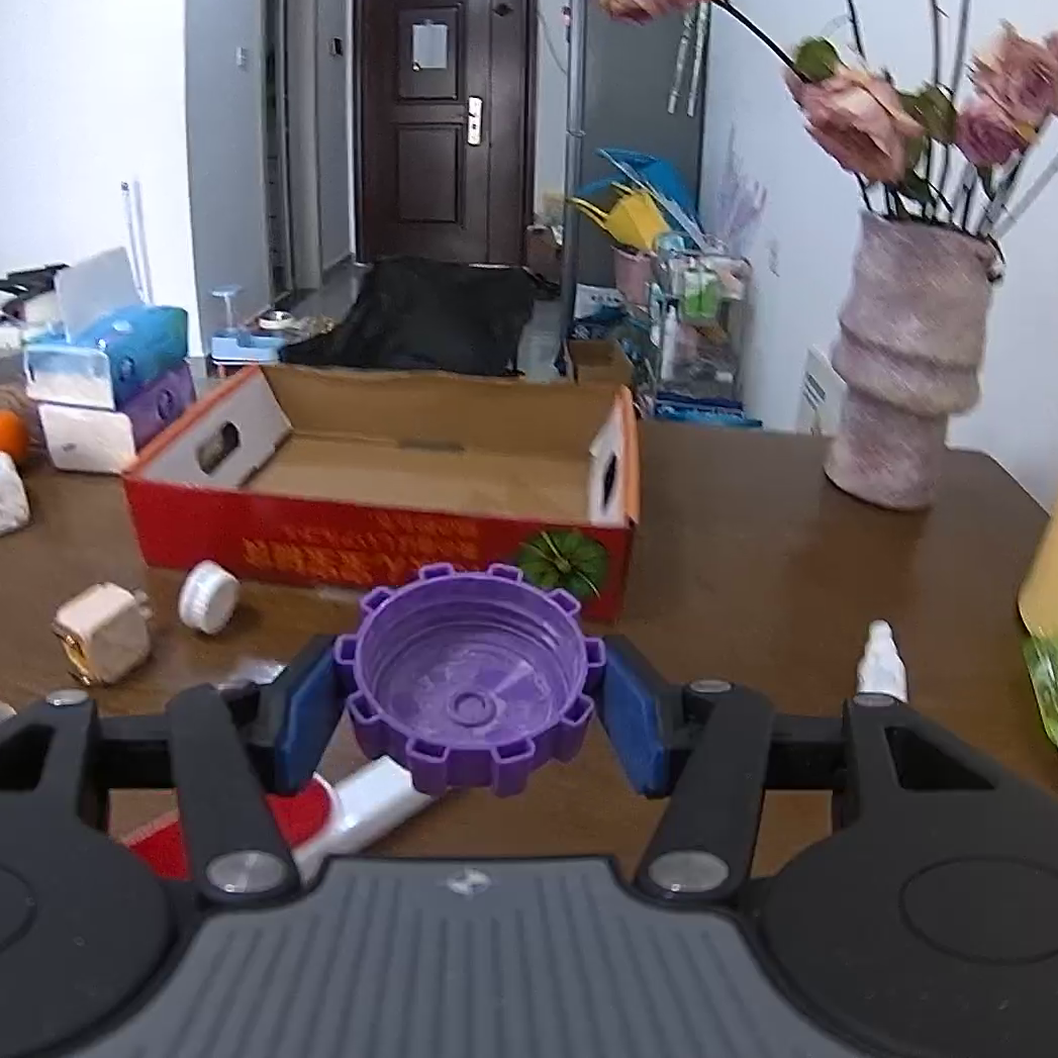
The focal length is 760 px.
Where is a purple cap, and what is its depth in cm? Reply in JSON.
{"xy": [475, 690], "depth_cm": 13.8}
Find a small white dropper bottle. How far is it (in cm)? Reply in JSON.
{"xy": [879, 655], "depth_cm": 37.6}
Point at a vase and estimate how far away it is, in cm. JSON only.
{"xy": [909, 372], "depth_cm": 51.4}
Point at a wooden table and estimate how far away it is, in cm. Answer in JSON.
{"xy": [753, 594], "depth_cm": 47.4}
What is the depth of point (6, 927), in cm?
4.2
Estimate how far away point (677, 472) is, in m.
0.631
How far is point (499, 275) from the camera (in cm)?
181.2
